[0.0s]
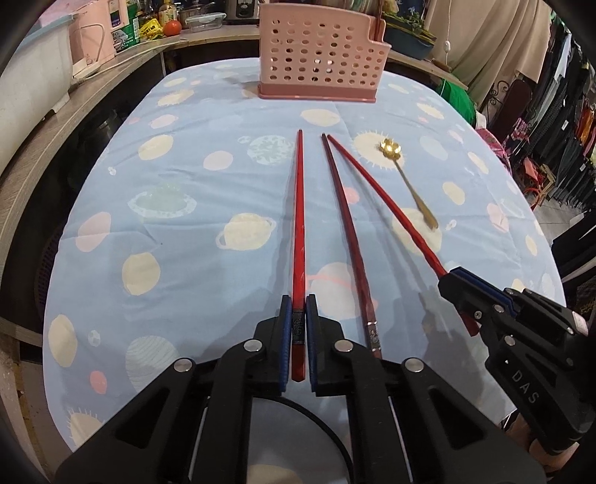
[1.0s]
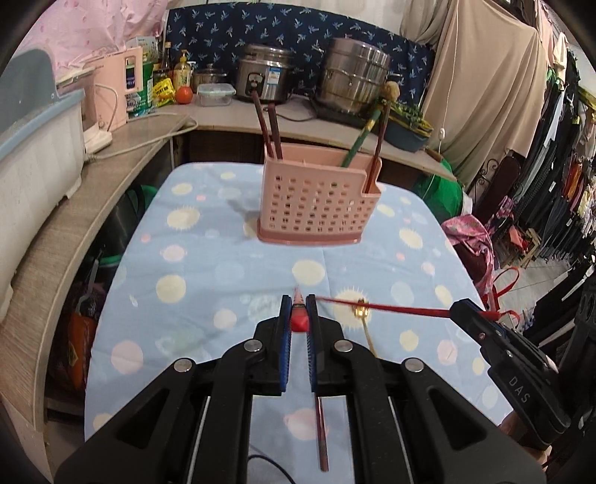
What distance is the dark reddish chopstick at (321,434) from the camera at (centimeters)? 18.7 cm from the camera.
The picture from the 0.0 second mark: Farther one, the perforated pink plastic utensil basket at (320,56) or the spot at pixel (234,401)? The perforated pink plastic utensil basket at (320,56) is further away.
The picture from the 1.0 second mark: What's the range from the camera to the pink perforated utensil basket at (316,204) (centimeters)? About 32.6 cm.
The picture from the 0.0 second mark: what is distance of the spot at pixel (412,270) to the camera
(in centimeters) About 16.6 cm from the camera.
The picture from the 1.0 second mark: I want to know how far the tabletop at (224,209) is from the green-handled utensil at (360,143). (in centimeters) My estimate is 26.3 cm.
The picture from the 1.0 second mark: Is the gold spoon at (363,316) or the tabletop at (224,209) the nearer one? The closer one is the gold spoon.
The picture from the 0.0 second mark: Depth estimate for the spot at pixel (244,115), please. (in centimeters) Maybe 24.9 cm.
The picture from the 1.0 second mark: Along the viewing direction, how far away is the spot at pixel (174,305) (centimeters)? Depth: 26.3 cm.
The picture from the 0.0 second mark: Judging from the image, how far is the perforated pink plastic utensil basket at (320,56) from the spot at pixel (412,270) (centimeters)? Looks like 28.1 cm.
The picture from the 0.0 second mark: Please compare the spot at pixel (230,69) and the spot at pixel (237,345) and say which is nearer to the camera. The spot at pixel (237,345), by the look of it.
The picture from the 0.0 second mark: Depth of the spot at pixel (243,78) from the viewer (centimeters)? Somewhere near 31.8 cm.
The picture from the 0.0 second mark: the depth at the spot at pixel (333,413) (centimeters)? Somewhere near 11.1 cm.
